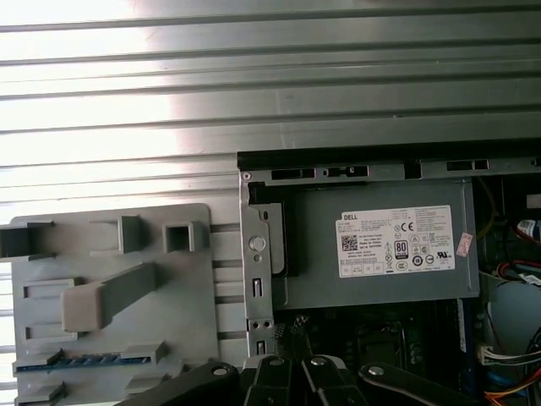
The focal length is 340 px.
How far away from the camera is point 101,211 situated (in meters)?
0.365

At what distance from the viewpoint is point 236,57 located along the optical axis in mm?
379

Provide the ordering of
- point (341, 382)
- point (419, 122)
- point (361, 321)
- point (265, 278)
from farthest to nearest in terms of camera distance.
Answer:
point (419, 122)
point (361, 321)
point (265, 278)
point (341, 382)

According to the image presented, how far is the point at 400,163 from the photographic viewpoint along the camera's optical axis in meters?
0.210

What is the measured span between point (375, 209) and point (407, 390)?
143mm

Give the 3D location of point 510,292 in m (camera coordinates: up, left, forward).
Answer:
(-0.095, -0.270, 0.371)

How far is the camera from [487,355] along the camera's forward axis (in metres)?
0.335

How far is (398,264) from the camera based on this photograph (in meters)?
0.218

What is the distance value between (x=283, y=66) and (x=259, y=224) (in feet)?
0.806

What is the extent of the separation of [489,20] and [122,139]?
44.5 cm

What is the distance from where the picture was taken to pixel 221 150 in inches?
14.78

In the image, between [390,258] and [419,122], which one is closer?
[390,258]

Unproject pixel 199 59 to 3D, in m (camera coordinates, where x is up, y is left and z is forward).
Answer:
(0.168, 0.079, 0.378)

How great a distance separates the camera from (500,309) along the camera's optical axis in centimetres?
36.8

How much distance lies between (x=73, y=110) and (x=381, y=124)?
34.9 centimetres

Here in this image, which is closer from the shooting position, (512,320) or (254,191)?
(254,191)

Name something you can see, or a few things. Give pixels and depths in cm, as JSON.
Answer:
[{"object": "ram", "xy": [85, 363], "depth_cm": 34.5}]

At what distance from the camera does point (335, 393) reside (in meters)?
0.087
